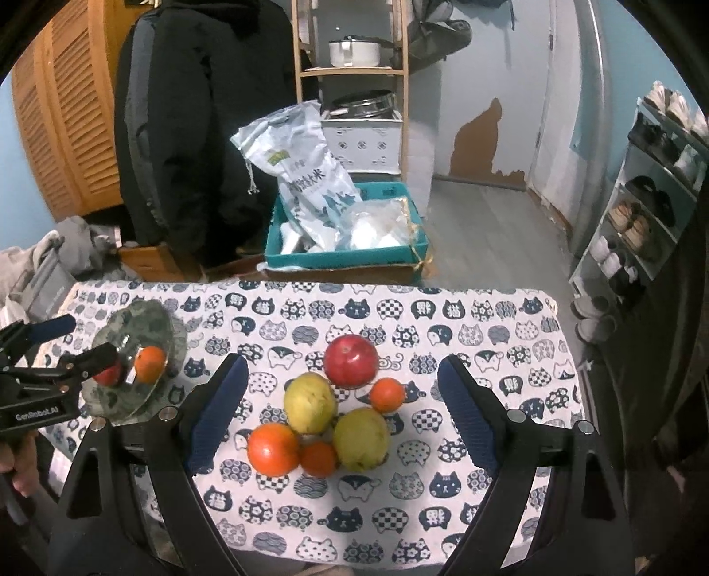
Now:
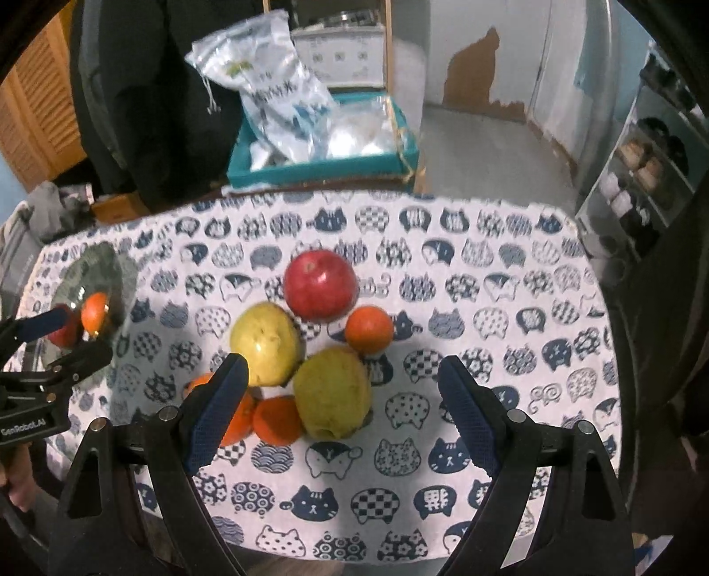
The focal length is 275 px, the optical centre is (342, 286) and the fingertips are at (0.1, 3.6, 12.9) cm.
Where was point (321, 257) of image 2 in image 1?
[355, 342]
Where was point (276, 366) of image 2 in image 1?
[321, 420]
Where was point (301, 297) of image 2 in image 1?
[338, 370]
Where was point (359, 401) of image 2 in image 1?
[382, 443]
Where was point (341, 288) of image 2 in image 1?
[369, 365]
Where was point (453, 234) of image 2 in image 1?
[452, 320]
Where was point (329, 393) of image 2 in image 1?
[360, 437]
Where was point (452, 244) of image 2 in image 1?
[451, 328]
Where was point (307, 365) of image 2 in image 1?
[343, 419]
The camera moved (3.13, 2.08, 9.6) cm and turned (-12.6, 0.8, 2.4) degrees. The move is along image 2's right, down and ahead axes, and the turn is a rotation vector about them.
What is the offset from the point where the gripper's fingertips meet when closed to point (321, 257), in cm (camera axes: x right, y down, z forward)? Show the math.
Same point in image 1: (355, 342)
Lens distortion: small
With the camera's turn undone = (355, 342) rotated by (12.6, -0.8, -2.4) degrees = (352, 280)
Disparity in x = 352 - 321 = 31 px
Pixels from centre = 352 - 342 = 10 px
Depth = (focal length × move right - pixels from centre × move ahead) / disparity = (275 × 3.13 - 10 × 9.6) / 31 = (860.75 - 96) / 31 = 764.75 / 31 = 24.7 cm
Right of the camera = (x - centre x) × depth / focal length = (321 - 342) × 24.7 / 275 = -1.9 cm
Down from the camera = (y - centre y) × depth / focal length = (257 - 286) × 24.7 / 275 = -2.6 cm
Offset = (right, down, depth) - fingertips = (-1.9, -2.6, 24.7) - (0.1, 3.6, 12.9) = (-2.0, -6.2, 11.8) cm
Between the fingers? no
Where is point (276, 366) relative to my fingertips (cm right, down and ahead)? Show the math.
Same point in image 1: (321, 420)
Lens distortion: small
With the camera's turn undone = (321, 420) rotated by (12.6, -0.8, -2.4) degrees = (323, 352)
Disparity in x = 323 - 276 = 47 px
Pixels from centre = 323 - 342 = -19 px
Depth = (focal length × move right - pixels from centre × move ahead) / disparity = (275 × 3.13 - (-19) × 9.6) / 47 = (860.75 - (-182.4)) / 47 = 1043.15 / 47 = 22.2 cm
Right of the camera ≈ -5.6 cm
Down from the camera ≈ 6.8 cm
Offset = (right, down, depth) - fingertips = (-5.6, 6.8, 22.2) - (0.1, 3.6, 12.9) = (-5.7, 3.2, 9.3) cm
Between the fingers? no
